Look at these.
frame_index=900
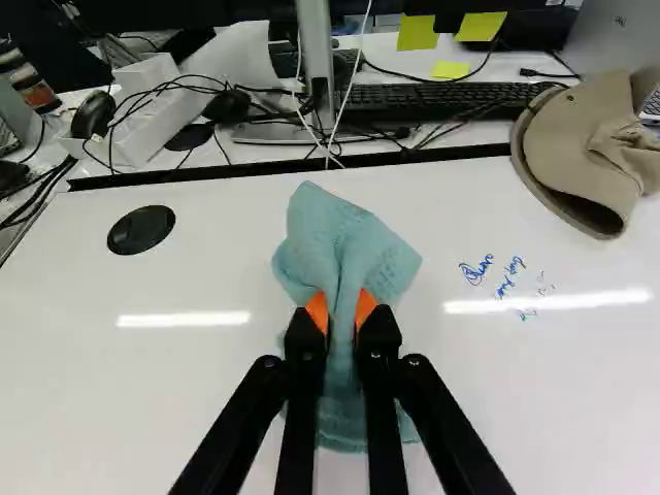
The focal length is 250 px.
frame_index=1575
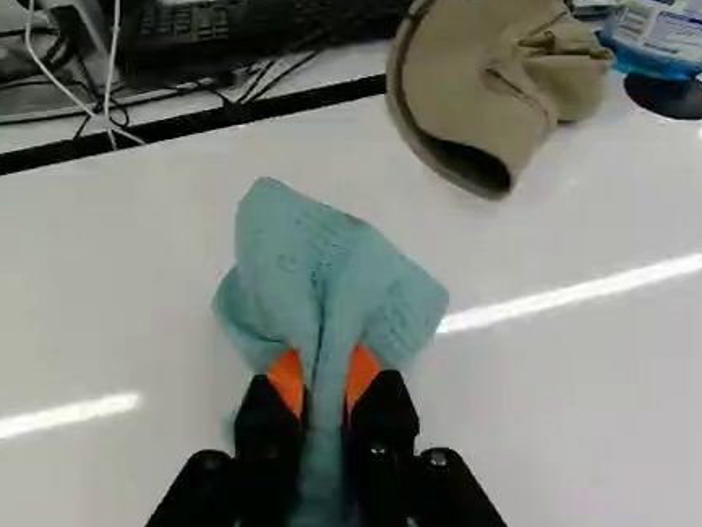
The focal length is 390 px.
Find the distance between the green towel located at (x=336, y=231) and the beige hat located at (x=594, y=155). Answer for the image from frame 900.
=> Roughly 41.7 centimetres.
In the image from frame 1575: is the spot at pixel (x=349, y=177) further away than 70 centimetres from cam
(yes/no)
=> No.
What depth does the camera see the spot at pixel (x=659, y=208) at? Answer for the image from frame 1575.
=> Roughly 34.0 centimetres.
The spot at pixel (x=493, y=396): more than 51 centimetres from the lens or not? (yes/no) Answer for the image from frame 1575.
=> No.
